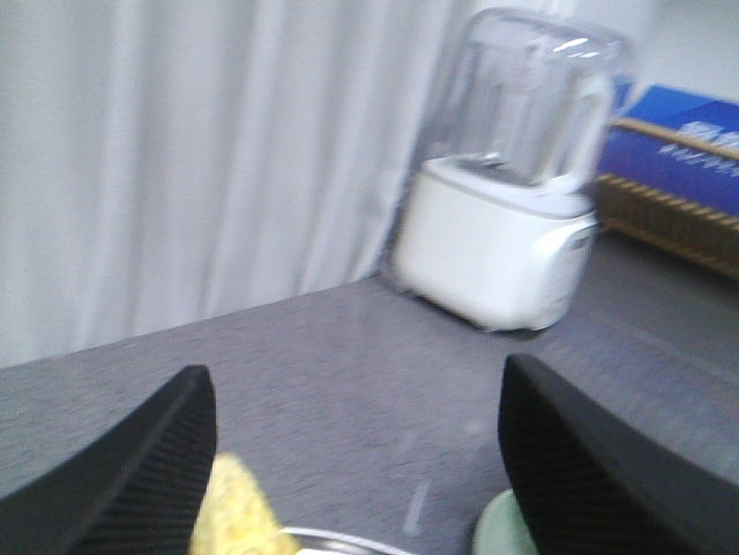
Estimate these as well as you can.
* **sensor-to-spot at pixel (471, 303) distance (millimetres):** 675
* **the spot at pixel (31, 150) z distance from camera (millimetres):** 427
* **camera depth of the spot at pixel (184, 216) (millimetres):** 537
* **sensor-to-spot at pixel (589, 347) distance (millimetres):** 730
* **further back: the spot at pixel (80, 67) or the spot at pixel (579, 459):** spot at pixel (80, 67)
